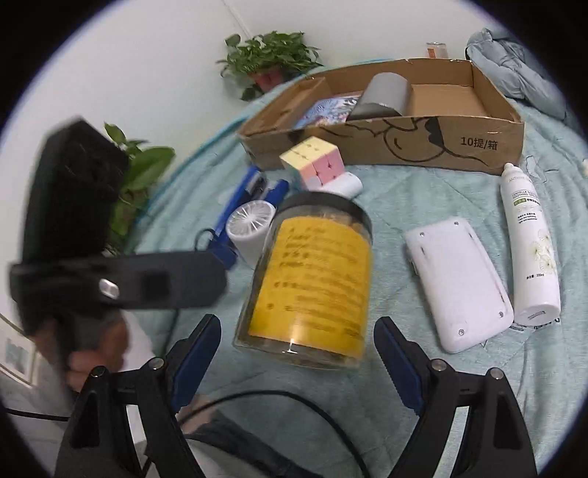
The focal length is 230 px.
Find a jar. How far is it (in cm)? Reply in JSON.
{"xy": [306, 279], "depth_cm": 11.5}
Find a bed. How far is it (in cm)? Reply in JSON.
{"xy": [422, 206], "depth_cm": 20.6}
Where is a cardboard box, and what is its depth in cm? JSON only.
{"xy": [404, 147], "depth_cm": 22.4}
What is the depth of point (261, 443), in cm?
13.5
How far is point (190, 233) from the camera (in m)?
0.365
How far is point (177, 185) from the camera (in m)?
0.485
